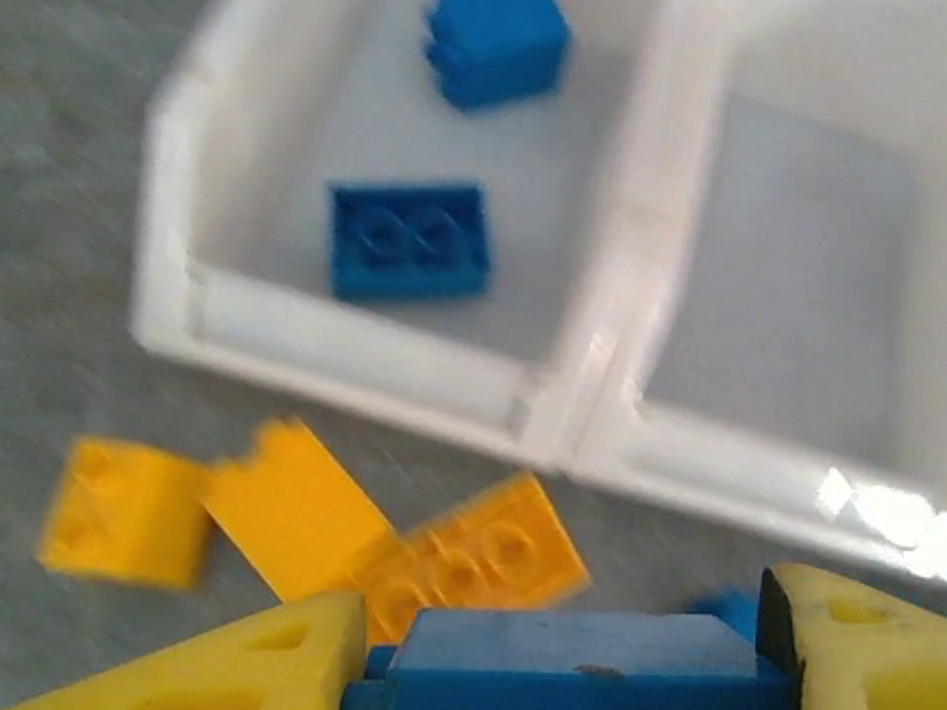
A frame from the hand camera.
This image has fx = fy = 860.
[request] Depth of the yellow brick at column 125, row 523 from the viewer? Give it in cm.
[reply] 21.2 centimetres
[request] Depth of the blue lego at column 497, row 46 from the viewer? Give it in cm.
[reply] 28.1 centimetres
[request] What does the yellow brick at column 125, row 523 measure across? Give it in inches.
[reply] 1.5 inches
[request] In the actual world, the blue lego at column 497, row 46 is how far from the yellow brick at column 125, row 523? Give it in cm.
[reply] 17.9 centimetres
